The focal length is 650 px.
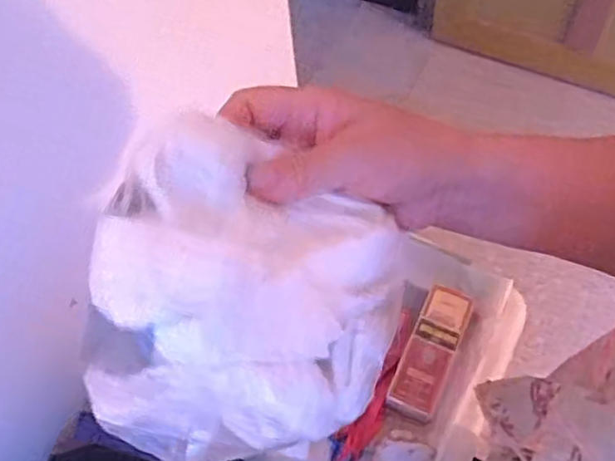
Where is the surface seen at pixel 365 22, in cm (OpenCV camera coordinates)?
(16.4, -59.1, 181.9)

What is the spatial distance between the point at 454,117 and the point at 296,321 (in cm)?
150.5

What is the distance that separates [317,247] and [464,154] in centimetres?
9.1

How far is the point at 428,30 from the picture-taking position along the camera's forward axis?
1.78 meters

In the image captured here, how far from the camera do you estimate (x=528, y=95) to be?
1675 millimetres

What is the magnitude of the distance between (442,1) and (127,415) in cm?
165.3

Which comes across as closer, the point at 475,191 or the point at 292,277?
the point at 292,277

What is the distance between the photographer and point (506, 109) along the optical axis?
5.545 feet

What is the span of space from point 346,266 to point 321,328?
3.1cm

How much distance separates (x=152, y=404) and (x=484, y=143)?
0.656 feet

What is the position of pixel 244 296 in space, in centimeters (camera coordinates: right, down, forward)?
(-2.6, 2.7, 26.8)

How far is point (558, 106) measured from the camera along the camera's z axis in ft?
5.40

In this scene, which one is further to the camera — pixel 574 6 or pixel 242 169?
pixel 574 6

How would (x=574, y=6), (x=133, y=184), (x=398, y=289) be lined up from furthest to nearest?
(x=574, y=6) → (x=398, y=289) → (x=133, y=184)

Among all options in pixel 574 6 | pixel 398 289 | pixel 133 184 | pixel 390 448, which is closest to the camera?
pixel 133 184

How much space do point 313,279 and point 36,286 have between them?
532 mm

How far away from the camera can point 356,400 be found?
0.28 m

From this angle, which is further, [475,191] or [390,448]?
[390,448]

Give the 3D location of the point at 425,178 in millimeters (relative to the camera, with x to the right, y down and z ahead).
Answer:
(57, -25, 313)

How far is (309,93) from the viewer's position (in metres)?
0.32

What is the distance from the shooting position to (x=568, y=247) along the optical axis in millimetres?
346

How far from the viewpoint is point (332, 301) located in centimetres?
28.5

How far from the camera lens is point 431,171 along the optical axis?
1.028 feet
